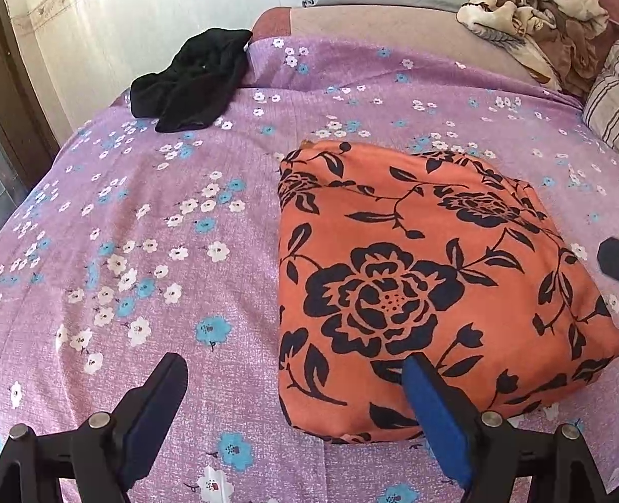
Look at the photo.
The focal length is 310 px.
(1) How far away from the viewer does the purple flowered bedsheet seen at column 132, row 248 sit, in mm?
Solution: 288 mm.
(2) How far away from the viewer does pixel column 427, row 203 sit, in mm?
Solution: 224 mm.
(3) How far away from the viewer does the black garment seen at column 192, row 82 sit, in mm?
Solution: 524 mm.
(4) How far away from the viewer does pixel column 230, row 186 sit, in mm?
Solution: 354 mm.
